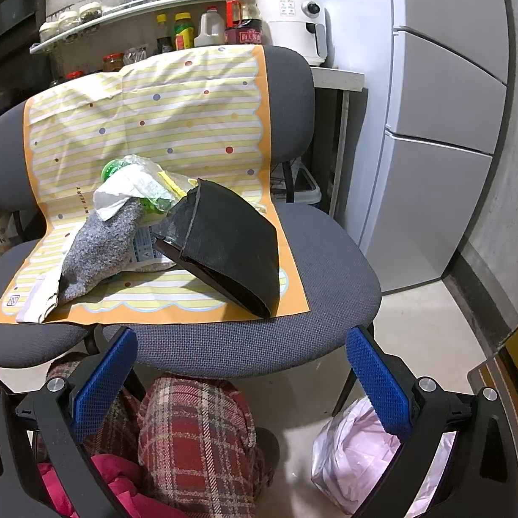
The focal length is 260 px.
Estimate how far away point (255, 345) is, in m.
0.303
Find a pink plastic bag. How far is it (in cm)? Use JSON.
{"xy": [354, 450], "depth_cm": 33.5}
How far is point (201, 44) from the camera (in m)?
0.633
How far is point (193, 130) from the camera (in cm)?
47.6
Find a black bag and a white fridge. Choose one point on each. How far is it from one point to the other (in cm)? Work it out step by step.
Black bag: at (213, 232), depth ~ 29.3 cm
White fridge: at (418, 93), depth ~ 39.9 cm
Gap in the image plane ~ 55.1 cm
Depth gap = 39.9 - 29.3 = 10.6 cm
Distance = sqrt(gap in the image plane**2 + depth gap**2) = sqrt(55.1**2 + 10.6**2) = 56.1 cm
